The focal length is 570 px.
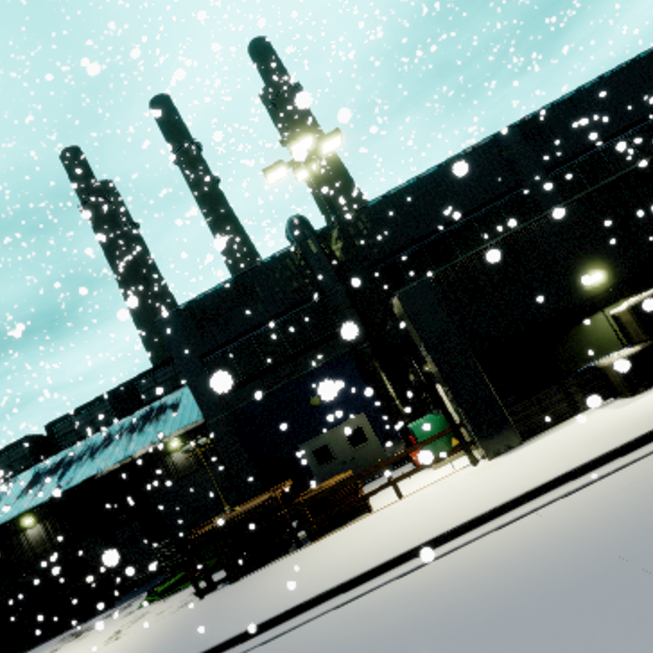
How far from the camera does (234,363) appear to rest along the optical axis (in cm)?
2406

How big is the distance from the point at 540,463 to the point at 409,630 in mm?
5692

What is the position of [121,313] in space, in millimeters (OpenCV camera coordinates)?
(-2843, -180, 7633)

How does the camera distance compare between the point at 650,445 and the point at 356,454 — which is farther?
the point at 356,454

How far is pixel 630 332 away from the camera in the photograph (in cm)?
1506

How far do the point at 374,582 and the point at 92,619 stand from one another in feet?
61.7

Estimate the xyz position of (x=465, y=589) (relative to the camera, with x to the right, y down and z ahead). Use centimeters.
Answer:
(197, 382, 839)

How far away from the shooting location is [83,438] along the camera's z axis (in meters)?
33.8

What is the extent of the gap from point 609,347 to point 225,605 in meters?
11.8

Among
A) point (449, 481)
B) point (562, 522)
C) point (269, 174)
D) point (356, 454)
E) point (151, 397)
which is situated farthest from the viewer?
point (151, 397)

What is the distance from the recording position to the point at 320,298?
24313 mm

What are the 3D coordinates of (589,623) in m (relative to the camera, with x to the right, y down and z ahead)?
(2.67, 3.07, 6.09)

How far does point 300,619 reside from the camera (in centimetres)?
1028

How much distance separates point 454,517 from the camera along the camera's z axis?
37.4ft

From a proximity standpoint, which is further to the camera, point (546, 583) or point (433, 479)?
point (433, 479)

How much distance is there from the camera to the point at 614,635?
18.6 ft

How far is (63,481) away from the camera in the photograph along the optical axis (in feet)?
84.5

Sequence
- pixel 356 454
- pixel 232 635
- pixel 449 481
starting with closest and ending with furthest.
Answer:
1. pixel 232 635
2. pixel 449 481
3. pixel 356 454

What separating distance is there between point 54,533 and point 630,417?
96.3 feet

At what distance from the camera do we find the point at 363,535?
13656 mm

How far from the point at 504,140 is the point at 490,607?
835 inches

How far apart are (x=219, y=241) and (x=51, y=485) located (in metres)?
24.8

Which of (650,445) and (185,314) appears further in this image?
(185,314)
